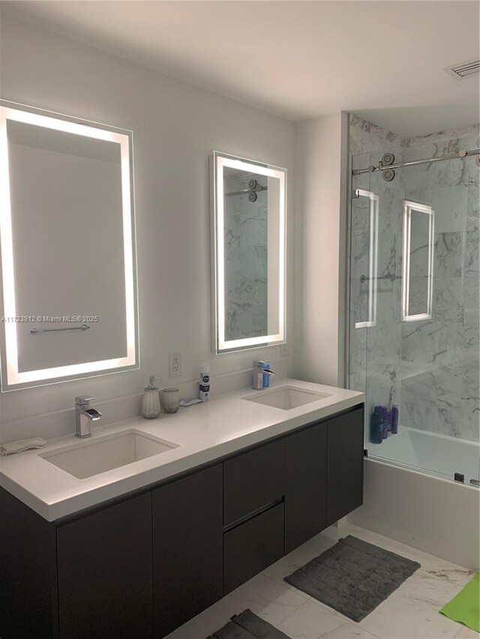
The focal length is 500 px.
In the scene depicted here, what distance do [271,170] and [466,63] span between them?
110cm

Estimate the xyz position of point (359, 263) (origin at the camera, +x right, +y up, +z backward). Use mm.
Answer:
(734, 345, -3043)

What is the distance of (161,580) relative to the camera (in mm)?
1749

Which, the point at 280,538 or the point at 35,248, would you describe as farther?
the point at 280,538

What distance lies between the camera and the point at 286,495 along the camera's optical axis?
229 centimetres

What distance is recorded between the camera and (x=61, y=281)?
2.00 metres

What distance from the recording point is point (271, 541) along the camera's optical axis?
7.28ft

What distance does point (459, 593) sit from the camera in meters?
2.36

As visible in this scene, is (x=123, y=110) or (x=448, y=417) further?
(x=448, y=417)

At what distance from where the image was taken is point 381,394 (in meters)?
3.17

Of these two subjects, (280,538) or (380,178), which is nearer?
(280,538)

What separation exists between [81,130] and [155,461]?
1.34 metres

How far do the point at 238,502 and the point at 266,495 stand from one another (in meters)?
0.18

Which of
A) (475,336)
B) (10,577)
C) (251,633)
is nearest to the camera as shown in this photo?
(10,577)

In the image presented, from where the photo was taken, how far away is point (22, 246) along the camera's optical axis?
73.5 inches

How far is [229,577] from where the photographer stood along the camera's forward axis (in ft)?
6.63

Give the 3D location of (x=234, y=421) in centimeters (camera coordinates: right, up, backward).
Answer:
(-3, -46, -223)

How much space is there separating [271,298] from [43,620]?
195cm

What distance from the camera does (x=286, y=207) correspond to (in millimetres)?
3008

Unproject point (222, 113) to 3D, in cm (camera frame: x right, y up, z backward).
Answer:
(-9, 108, -261)

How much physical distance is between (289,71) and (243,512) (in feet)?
6.48

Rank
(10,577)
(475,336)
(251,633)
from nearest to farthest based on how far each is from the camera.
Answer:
1. (10,577)
2. (251,633)
3. (475,336)

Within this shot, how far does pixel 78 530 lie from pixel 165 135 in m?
1.73
